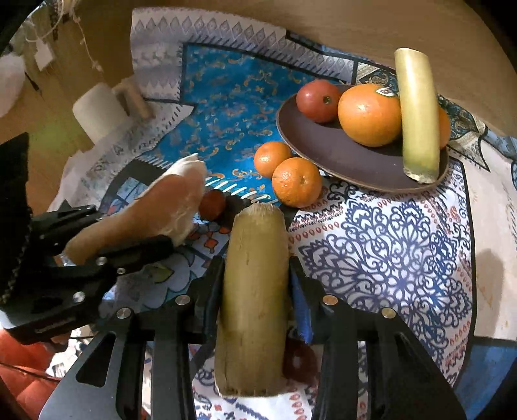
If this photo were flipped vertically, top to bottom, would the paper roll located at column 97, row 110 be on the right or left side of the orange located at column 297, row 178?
left
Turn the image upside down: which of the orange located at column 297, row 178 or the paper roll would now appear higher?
the orange
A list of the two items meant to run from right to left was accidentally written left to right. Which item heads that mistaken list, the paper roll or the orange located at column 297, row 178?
the paper roll
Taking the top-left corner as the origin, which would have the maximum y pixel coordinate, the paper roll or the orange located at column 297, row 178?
the orange
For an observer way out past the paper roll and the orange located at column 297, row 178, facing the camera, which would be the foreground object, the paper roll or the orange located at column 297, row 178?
the paper roll
